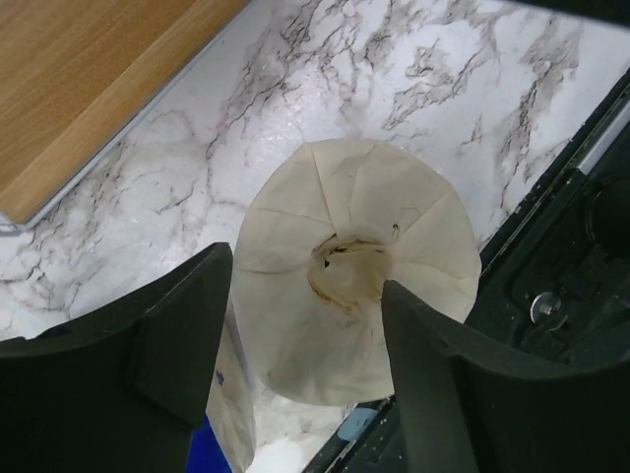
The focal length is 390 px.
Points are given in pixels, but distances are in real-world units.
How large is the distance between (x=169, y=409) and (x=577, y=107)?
1.111 feet

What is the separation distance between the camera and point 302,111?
26.8 cm

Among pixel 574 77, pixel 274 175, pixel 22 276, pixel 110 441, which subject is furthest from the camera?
pixel 574 77

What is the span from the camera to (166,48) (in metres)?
0.244

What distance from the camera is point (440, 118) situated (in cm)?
27.9

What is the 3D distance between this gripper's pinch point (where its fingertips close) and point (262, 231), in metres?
0.028

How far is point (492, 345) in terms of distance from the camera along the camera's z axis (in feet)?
0.273

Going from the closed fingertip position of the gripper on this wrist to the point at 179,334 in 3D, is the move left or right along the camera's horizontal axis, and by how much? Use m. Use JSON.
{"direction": "left", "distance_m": 0.029}

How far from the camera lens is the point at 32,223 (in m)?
0.246

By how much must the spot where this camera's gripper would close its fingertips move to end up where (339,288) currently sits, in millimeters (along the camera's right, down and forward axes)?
(16, 2, 20)

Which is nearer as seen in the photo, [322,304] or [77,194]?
[322,304]

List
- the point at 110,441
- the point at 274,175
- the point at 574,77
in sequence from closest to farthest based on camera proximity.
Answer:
the point at 110,441, the point at 274,175, the point at 574,77

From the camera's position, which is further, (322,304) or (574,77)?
(574,77)

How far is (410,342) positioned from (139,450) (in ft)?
0.218

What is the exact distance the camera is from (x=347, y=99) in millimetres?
271

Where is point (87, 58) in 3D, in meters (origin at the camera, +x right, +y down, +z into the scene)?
(-0.144, -0.114, 0.238)

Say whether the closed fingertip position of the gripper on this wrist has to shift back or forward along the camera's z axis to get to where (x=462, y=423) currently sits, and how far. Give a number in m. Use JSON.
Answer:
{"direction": "back", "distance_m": 0.084}

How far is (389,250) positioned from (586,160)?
0.230m

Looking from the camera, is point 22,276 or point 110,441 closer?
point 110,441

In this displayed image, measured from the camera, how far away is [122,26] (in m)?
0.240

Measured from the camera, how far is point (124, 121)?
247mm

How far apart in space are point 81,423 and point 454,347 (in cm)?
7.0

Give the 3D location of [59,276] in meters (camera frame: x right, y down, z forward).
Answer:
(-0.173, 0.024, 0.256)

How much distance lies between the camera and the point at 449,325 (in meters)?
0.096

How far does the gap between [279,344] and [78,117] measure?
19.8 cm

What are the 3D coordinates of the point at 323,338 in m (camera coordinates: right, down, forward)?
(0.002, 0.041, 0.162)

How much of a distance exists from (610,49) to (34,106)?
1.338 ft
